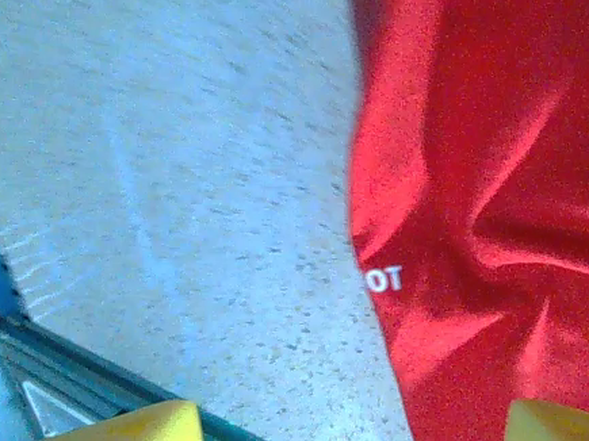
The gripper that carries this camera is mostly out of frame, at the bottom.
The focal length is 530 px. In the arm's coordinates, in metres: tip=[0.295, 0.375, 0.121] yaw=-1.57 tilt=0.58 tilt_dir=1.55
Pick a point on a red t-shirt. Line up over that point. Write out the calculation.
Red t-shirt: pixel (563, 160)
Where the gripper would land: (525, 220)
Offset right in the image ≈ 0.009 m
Offset up in the image ≈ 0.021 m
Image right, in the arm's axes = (cos(yaw), sin(yaw)) = (cos(-1.57), sin(-1.57)) = (0.001, -1.000)
Image up, in the arm's axes = (-sin(yaw), cos(yaw)) = (1.000, 0.001)
Move = offset right × image right + offset up × image up = 0.009 × (0.001, -1.000) + 0.021 × (1.000, 0.001) = (0.021, -0.009) m
Target = tip + move = (0.295, 0.375) + (0.021, -0.009) = (0.316, 0.366) m
Length of the move = √(0.021² + (-0.009)²) = 0.023 m
Lined up already (within 0.02 m)? 0.023 ≥ 0.02, so no
